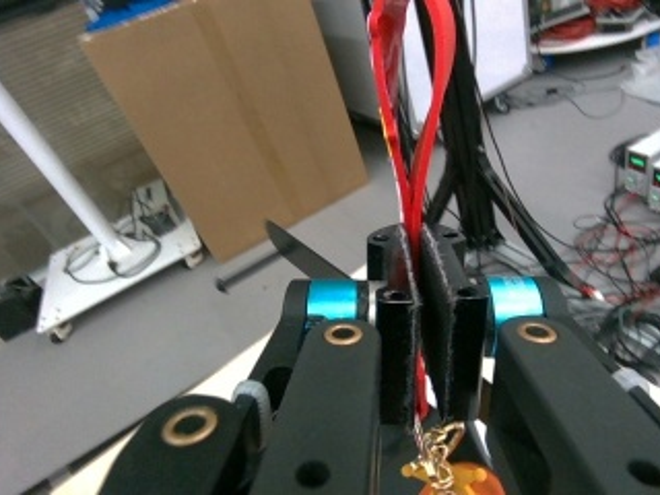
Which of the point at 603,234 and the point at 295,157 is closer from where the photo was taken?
the point at 603,234

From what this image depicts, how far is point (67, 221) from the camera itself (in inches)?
86.52

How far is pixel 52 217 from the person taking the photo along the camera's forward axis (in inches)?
85.18

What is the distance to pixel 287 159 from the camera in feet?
5.79

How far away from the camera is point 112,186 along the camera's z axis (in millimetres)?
2135

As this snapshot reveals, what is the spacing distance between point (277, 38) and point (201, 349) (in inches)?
42.44

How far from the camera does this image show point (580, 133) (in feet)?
5.59

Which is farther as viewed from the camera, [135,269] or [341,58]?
[341,58]

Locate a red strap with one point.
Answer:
[413, 124]

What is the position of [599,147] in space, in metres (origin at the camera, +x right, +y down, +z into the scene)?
(1.003, -0.374, 1.591)

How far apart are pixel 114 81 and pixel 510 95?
1.71 m

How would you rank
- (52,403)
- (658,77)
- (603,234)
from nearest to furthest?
(603,234) < (52,403) < (658,77)

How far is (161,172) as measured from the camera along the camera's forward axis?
1.59 m

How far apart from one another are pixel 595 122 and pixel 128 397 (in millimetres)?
1968

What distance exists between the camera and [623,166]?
144.3 cm

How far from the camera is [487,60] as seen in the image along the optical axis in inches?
76.70

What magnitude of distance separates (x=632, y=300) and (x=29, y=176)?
7.594 ft

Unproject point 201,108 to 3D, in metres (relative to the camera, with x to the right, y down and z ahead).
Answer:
(-0.432, -0.471, 1.548)
